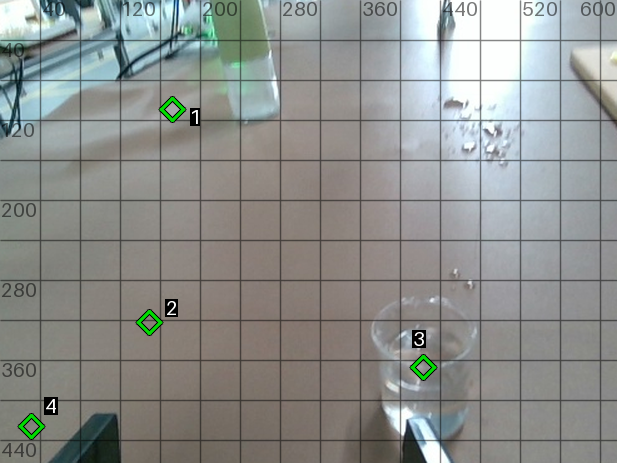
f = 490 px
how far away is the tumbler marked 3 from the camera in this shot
0.226 meters
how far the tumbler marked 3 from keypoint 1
0.701 meters
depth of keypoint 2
0.356 meters
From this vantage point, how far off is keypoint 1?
0.809 meters
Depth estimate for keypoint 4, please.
0.288 meters
